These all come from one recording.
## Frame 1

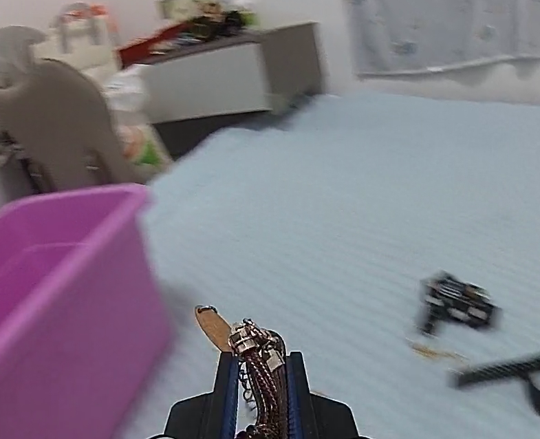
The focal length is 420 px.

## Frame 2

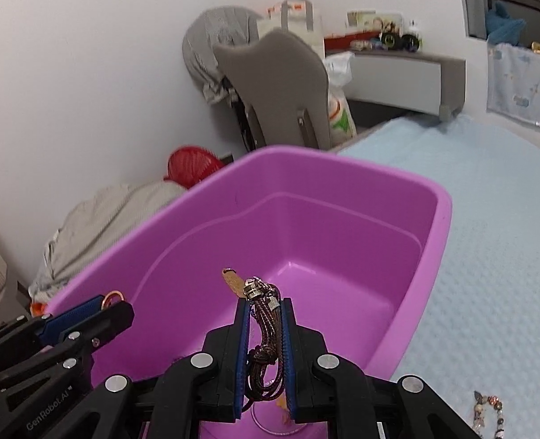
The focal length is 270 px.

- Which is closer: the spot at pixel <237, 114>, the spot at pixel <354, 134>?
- the spot at pixel <354, 134>
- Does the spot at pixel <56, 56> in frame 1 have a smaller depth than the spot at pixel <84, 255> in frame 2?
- no
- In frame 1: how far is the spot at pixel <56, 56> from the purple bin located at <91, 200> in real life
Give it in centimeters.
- about 85.3 cm
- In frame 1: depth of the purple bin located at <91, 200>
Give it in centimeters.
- about 45.1 cm
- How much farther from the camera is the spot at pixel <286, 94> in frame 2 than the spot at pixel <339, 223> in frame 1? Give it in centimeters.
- 15.0 cm
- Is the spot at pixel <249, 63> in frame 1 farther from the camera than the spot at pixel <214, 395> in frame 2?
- yes
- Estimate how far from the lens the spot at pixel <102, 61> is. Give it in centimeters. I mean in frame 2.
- about 86.1 cm
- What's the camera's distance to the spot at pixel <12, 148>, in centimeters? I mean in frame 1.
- about 121.3 cm
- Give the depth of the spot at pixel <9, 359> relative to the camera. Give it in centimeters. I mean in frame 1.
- about 23.5 cm
